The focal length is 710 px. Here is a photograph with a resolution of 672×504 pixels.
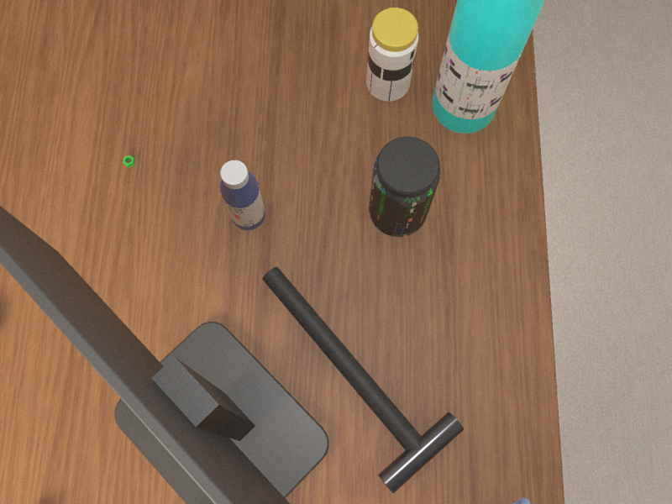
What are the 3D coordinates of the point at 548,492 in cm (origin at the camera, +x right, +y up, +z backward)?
(24.6, -27.9, -81.6)

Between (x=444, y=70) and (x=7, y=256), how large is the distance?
57.3 cm

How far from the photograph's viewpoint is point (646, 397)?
1.60m

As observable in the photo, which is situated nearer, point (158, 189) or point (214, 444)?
point (214, 444)

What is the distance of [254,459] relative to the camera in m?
0.82

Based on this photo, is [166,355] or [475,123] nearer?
[166,355]

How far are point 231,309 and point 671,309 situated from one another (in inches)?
47.72

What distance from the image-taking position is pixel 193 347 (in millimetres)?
857

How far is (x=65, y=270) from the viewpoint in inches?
28.25

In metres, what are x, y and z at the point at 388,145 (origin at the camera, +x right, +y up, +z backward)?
(0.059, 0.119, -0.788)

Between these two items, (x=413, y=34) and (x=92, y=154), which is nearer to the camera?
(x=413, y=34)

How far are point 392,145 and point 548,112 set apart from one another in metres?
1.17

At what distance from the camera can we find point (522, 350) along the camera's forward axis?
2.840 feet

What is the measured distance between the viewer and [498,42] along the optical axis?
0.75m

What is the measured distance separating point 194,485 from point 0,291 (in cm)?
35.0

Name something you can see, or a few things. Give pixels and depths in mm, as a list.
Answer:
- hammer (368,390): 826 mm
- bottle (242,196): 814 mm
- jar (391,54): 859 mm

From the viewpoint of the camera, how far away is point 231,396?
84.0 cm

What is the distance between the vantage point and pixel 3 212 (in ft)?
2.16
